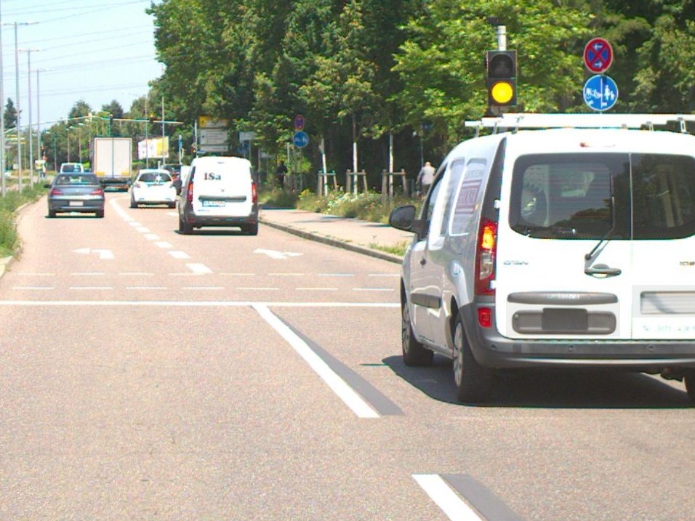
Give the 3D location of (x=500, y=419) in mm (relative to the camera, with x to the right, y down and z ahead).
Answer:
(932, 962, 15263)

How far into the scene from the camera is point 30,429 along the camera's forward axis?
14.4 m

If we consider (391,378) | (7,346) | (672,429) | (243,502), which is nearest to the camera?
(243,502)

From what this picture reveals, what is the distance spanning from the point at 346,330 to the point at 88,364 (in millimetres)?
4933

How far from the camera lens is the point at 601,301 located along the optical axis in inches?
605

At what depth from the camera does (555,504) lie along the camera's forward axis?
1146cm

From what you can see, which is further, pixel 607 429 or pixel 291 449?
pixel 607 429

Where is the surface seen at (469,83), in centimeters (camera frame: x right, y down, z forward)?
(279, -402, 5704)

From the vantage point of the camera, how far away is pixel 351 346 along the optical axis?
21.4m

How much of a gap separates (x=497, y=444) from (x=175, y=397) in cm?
326

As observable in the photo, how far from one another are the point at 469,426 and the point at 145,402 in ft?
7.91

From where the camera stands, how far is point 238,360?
64.4ft

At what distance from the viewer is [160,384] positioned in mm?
17308

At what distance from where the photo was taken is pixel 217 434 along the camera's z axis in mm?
14188

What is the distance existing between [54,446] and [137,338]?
28.7ft

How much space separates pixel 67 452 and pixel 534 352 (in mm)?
3388

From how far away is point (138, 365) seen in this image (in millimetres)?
19222

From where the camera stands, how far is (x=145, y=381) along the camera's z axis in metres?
17.7

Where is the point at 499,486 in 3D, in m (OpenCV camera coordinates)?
(0.73, 1.08, 12.02)

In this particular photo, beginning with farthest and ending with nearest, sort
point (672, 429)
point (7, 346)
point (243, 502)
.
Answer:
point (7, 346) → point (672, 429) → point (243, 502)

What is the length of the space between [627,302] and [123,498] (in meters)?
4.85

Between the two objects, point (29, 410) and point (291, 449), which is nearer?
point (291, 449)

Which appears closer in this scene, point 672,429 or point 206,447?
point 206,447
